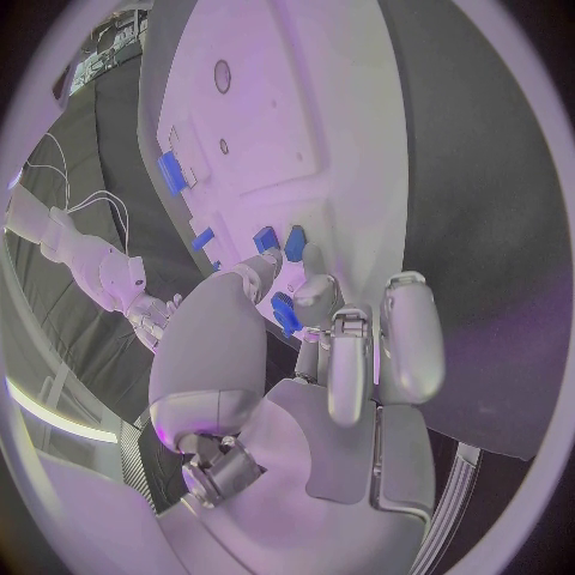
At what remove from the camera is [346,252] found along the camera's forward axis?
113mm

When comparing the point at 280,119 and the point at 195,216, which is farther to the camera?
the point at 195,216

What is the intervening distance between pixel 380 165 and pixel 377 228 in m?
0.030

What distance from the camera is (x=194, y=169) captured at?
16.0 centimetres

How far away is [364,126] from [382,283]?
0.082 m

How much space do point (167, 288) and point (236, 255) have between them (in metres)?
1.016

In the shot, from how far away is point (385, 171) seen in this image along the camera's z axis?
0.221ft

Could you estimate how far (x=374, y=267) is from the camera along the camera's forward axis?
104mm

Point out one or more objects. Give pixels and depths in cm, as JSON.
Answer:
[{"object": "small blue peg", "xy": [266, 240], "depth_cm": 14.5}, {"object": "board", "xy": [312, 108], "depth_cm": 6.9}]

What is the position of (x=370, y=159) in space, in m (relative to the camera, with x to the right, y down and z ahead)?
(0.042, -0.053, 0.069)

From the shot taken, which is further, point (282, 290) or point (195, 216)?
point (195, 216)

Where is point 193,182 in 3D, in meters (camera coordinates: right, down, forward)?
(-0.126, -0.111, 0.175)

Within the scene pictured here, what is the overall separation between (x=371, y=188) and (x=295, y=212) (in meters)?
0.061

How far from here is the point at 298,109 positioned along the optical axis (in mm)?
71

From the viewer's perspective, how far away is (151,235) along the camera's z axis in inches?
28.16

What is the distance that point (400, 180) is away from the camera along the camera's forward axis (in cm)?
6.4

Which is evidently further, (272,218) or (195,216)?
(195,216)

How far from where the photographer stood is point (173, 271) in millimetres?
928
